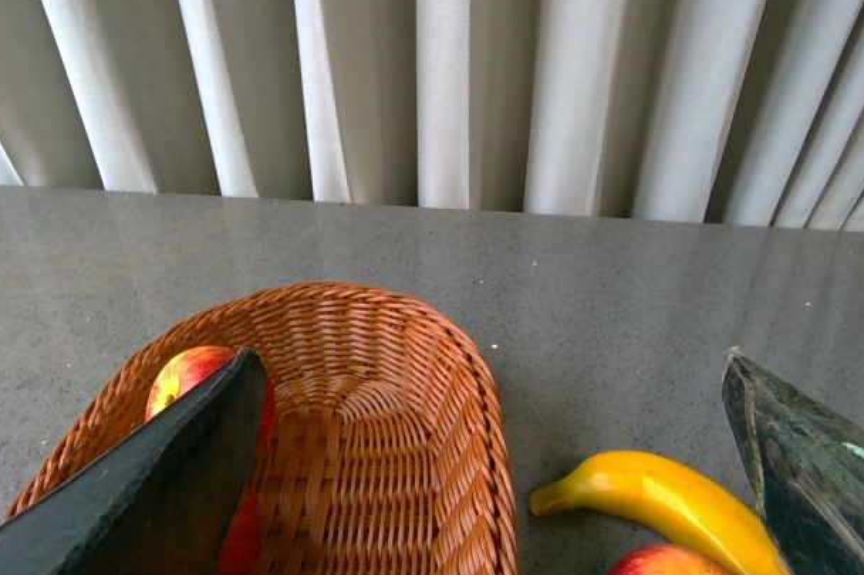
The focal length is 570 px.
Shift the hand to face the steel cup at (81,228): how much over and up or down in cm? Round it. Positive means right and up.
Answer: not in this picture
